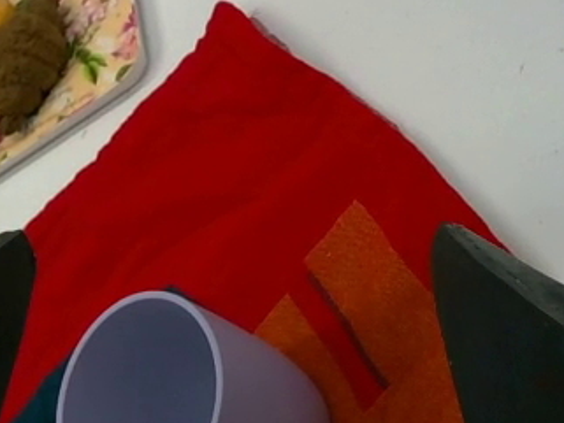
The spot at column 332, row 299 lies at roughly 330 mm from the camera.
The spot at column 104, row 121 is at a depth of 472 mm.
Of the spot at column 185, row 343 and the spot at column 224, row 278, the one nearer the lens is the spot at column 185, row 343.
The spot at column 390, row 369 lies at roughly 305 mm from the camera.
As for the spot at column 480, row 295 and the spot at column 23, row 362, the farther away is the spot at column 23, row 362.
